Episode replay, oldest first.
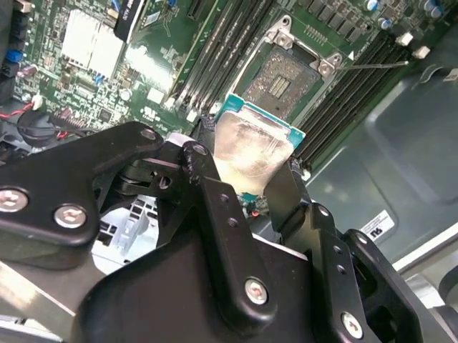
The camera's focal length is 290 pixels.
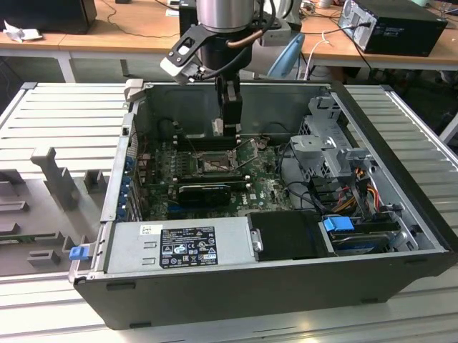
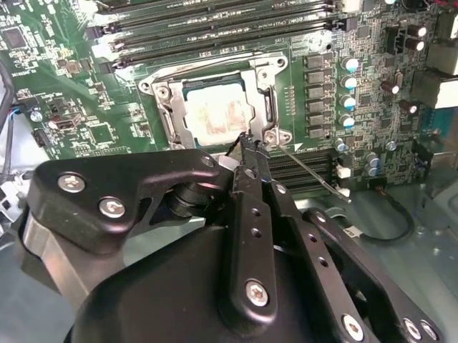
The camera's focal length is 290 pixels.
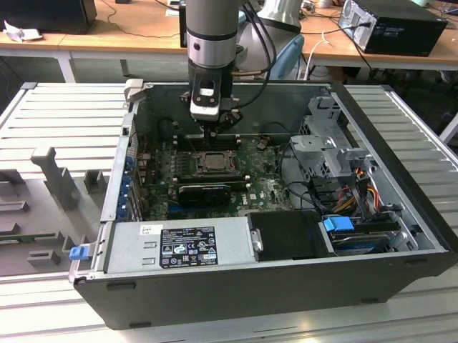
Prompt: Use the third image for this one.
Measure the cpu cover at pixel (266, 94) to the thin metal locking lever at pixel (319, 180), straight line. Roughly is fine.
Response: It's about 9 cm.

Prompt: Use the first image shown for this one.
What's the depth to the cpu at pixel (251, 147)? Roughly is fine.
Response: It's roughly 14 cm from the lens.

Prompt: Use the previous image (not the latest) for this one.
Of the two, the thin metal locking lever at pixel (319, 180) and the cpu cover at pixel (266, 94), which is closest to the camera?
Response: The cpu cover is closer to the camera.

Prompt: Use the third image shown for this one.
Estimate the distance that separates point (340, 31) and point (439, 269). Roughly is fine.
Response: Around 16 cm.

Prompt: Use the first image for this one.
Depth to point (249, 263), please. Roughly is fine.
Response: It's 7 cm away.

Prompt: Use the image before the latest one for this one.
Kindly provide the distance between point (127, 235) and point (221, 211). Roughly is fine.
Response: I get 4 cm.

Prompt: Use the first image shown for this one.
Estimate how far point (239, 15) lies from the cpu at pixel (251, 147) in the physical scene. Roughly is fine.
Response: I'd say 14 cm.

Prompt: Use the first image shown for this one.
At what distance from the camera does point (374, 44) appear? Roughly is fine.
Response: Maybe 24 cm.

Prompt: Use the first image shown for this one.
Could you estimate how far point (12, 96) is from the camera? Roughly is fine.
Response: It's roughly 27 cm from the lens.

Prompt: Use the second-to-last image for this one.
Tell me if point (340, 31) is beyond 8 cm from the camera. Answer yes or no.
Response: Yes

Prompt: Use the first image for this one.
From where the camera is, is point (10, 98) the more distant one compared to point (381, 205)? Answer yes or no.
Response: Yes

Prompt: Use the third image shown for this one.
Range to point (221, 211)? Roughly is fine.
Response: About 10 cm.

